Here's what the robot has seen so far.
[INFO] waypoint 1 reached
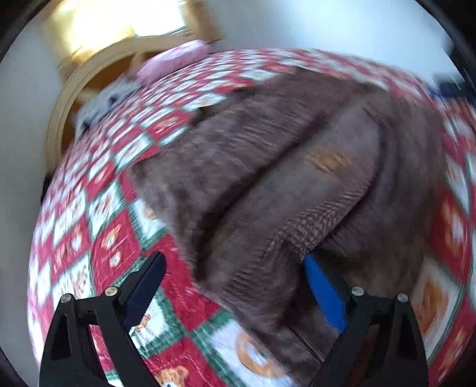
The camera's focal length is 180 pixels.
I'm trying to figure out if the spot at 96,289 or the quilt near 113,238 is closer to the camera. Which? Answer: spot at 96,289
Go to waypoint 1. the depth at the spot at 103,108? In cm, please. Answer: 92.7
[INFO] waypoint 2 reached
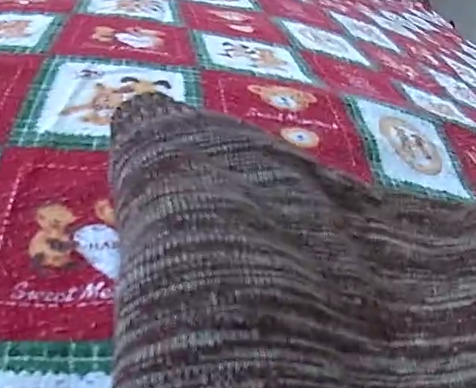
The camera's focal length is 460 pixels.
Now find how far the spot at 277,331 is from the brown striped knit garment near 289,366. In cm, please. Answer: 0.8
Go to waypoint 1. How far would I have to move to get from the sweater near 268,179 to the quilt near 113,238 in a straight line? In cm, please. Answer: 21.1
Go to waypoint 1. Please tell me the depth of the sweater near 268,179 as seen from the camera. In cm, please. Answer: 18.0
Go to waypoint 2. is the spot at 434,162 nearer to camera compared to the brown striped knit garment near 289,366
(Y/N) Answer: N
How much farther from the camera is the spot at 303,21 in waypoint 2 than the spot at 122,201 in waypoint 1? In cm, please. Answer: 23.0
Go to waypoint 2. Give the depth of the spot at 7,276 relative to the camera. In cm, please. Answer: 13.3
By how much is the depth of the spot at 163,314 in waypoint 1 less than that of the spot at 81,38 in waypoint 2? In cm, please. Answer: 15.7
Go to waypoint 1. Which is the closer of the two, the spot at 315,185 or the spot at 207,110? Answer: spot at 315,185
